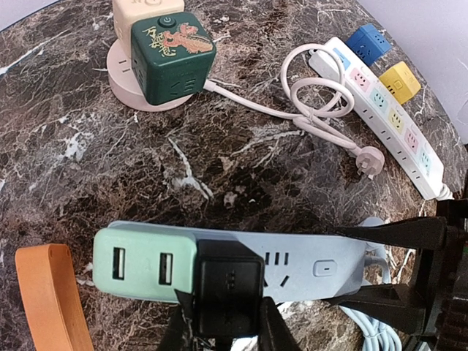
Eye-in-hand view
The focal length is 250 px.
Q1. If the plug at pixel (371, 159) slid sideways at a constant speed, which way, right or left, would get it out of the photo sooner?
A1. right

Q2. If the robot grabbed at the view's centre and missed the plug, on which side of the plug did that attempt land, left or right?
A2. left

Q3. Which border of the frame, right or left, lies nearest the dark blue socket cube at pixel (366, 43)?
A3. right

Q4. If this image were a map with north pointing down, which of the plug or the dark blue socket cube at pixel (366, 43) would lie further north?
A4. the plug

